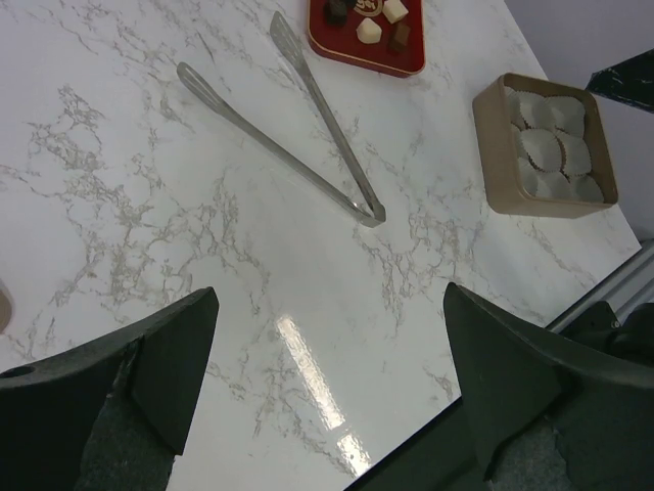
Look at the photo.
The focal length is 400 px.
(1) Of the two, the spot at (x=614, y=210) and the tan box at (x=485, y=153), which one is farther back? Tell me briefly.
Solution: The spot at (x=614, y=210) lies farther out.
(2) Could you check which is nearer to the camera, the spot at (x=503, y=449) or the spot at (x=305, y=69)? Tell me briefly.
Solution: The spot at (x=503, y=449), it seems.
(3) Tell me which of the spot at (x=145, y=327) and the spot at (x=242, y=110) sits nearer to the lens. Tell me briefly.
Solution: The spot at (x=145, y=327) is in front.
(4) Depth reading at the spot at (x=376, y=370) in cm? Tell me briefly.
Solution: Approximately 43.5 cm.
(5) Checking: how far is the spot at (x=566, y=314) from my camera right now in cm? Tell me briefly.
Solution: The depth is 55.0 cm.
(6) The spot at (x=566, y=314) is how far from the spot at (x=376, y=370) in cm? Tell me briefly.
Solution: Around 30.2 cm, point to point.
